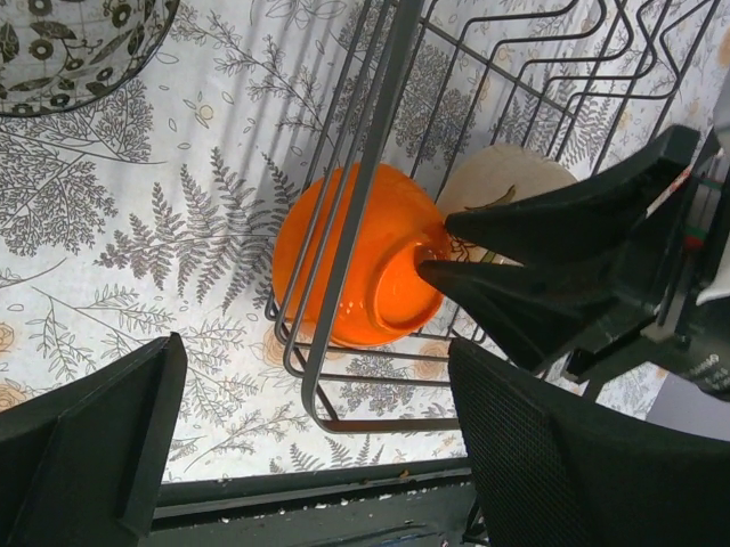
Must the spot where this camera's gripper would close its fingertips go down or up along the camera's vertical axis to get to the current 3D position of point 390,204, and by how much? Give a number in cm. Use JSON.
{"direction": "up", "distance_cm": 5.7}

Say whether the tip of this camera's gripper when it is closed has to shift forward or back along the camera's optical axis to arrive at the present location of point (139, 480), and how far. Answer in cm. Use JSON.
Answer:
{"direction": "back", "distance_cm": 4.1}

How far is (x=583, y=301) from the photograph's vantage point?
194 mm

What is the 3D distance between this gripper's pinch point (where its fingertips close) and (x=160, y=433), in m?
0.050

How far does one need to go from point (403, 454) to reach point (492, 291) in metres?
0.272

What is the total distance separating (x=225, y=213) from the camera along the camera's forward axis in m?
0.281

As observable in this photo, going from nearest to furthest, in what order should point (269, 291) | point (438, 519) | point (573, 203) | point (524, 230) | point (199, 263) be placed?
1. point (573, 203)
2. point (524, 230)
3. point (199, 263)
4. point (269, 291)
5. point (438, 519)

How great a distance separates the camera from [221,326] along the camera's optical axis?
30.5 cm

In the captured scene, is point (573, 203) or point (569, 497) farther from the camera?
point (573, 203)

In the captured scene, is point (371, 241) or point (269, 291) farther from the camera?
point (269, 291)

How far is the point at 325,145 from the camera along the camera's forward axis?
0.995ft

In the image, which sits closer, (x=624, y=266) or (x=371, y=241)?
(x=624, y=266)

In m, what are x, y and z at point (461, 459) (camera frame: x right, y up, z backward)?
(0.099, -0.195, -0.519)

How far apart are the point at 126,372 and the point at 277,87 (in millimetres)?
213

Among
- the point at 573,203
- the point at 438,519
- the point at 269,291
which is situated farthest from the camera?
the point at 438,519

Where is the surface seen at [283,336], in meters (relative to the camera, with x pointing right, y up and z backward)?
(-0.054, -0.041, -0.318)

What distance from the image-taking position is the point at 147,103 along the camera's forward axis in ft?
0.780

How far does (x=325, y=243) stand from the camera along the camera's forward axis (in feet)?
0.838

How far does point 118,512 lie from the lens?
0.312 feet

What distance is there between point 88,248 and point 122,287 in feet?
0.094

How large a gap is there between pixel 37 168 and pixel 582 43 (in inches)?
15.55

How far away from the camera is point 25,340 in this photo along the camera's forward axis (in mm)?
241

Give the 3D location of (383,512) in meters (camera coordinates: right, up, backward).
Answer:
(0.017, -0.230, -0.470)

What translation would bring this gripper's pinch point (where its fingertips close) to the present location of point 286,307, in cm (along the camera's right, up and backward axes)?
(-2.9, 0.1, -12.7)

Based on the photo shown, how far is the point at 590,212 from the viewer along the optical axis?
0.226m

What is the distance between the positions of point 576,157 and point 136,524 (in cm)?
44.5

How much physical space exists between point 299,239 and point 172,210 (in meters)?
0.072
